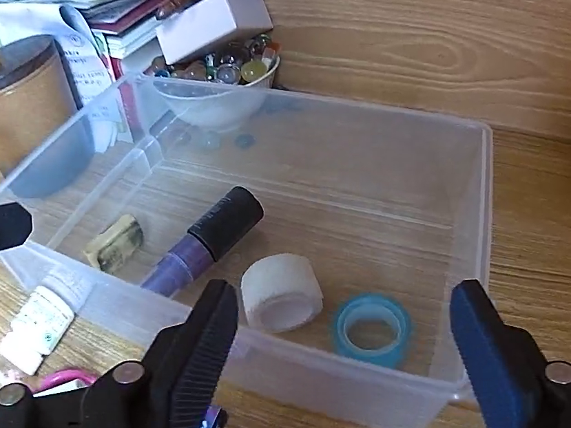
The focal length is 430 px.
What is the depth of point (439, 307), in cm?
22.8
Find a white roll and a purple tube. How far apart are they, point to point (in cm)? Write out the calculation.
White roll: at (282, 294), depth ≈ 19.4 cm
Purple tube: at (236, 213), depth ≈ 24.4 cm
Offset in the image plane ≈ 4.8 cm
Depth offset = 24.4 − 19.4 = 5.0 cm
Distance = √(offset in the image plane² + depth offset²) = √(4.8² + 5.0²) = 6.9 cm
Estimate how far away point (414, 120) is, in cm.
24.3
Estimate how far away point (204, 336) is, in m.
0.088
